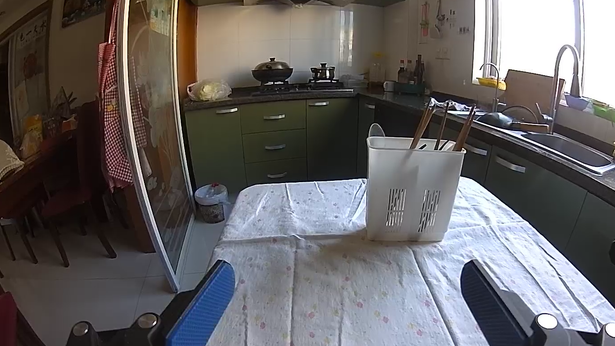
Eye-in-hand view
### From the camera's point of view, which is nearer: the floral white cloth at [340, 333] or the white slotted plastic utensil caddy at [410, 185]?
The nearer one is the floral white cloth.

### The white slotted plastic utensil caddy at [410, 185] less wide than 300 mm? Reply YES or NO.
YES

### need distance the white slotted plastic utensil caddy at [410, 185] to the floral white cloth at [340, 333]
They're about 22.4 cm apart.

